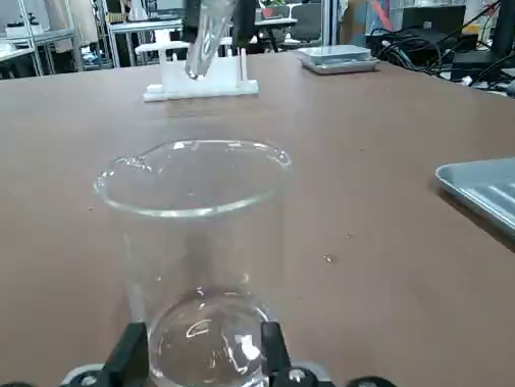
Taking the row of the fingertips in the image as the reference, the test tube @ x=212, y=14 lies above it.
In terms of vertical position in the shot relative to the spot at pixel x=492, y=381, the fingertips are further up.
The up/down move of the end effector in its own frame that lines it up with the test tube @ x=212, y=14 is 17.8 cm up.
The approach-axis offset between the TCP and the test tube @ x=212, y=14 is 17.3 cm.
